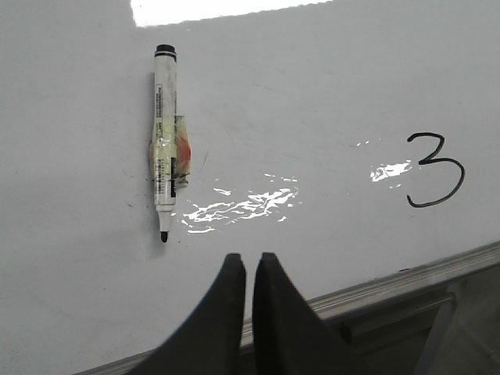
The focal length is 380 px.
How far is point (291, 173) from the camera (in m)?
0.31
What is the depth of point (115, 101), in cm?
28.3
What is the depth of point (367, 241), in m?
0.32
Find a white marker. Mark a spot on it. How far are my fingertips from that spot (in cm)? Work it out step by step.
Where the fingertips would meet: at (249, 281), depth ≈ 11.6 cm
White marker: at (165, 140), depth ≈ 26.5 cm
Ahead = object depth − fingertip depth = 26.5 − 11.6 = 14.9 cm
Right of the fingertips ≈ -5.8 cm
Down from the fingertips ≈ -5.5 cm
Distance = √(ahead² + right² + down²) = √(14.9² + (-5.8)² + (-5.5)²) = 16.9 cm
